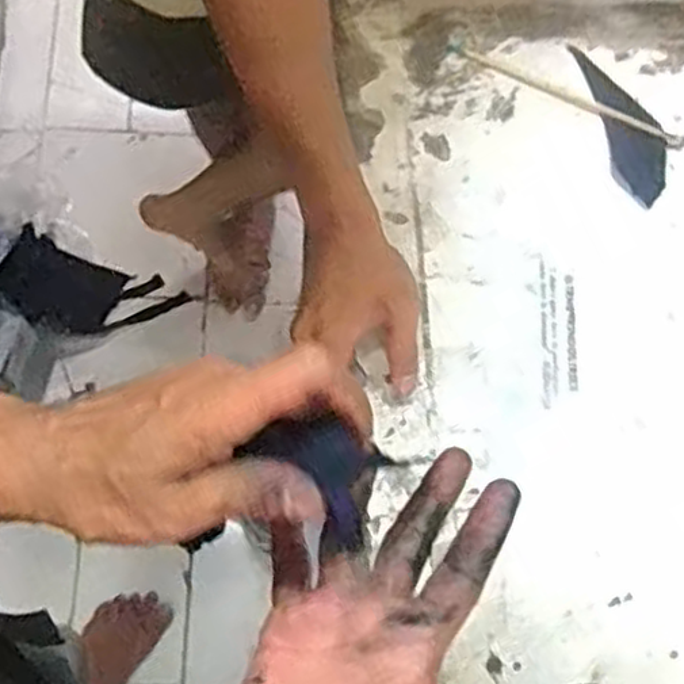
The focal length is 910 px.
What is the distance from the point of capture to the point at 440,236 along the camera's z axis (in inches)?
26.06

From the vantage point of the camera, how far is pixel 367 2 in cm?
72.1

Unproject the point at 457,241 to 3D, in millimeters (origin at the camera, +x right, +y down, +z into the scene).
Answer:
(83, -71, 659)

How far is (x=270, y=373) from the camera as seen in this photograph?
13.07 inches

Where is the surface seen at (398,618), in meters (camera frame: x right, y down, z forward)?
(0.023, 0.110, 0.355)

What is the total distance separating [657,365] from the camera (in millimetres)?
640

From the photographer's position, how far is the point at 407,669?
34.2cm

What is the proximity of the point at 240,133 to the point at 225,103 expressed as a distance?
0.050m

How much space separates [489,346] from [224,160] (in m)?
0.670

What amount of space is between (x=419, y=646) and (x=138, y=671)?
1.048 meters

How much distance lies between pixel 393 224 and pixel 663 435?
0.240 m

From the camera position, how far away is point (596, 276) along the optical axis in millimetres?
656

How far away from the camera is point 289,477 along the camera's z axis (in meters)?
0.338

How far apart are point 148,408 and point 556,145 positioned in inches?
17.75

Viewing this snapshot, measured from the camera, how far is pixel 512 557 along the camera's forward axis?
59.1cm

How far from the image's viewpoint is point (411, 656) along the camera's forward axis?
0.344m

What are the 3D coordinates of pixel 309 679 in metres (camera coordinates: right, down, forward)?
(-0.013, 0.135, 0.355)
